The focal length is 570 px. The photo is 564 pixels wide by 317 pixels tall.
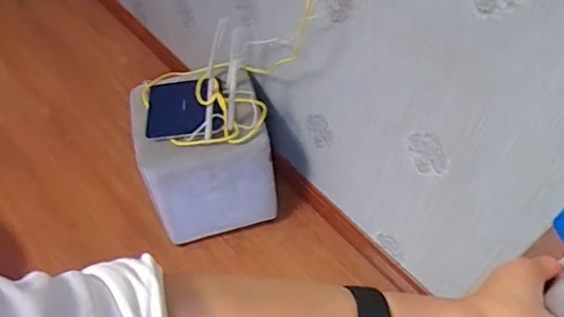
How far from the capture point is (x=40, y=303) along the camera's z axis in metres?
0.269

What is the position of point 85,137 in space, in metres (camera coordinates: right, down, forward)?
(-0.629, -0.066, 1.836)

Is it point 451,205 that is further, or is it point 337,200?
point 337,200

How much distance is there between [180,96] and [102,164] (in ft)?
2.002

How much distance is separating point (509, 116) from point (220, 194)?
2.277 feet

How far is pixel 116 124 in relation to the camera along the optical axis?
182.4cm

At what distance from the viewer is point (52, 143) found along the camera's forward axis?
6.079ft

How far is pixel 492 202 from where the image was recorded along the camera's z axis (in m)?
1.004

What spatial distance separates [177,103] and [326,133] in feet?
1.152

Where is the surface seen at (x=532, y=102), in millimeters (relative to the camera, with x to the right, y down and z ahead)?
(372, -84, 853)

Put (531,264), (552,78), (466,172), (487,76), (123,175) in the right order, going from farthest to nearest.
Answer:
(123,175) → (466,172) → (487,76) → (552,78) → (531,264)

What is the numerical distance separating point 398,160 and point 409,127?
104mm

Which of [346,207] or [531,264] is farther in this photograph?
[346,207]

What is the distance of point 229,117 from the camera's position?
126.2cm

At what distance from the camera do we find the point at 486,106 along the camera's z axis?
921mm

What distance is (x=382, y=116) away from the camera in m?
1.156

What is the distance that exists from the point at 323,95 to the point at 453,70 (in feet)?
1.293

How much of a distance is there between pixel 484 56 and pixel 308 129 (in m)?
0.583

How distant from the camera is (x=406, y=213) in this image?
50.07 inches

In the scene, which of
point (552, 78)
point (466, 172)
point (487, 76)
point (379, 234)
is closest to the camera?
point (552, 78)

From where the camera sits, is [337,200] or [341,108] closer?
[341,108]

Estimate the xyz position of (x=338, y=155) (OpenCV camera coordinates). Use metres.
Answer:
(0.132, -0.007, 1.349)

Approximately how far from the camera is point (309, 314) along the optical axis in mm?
358
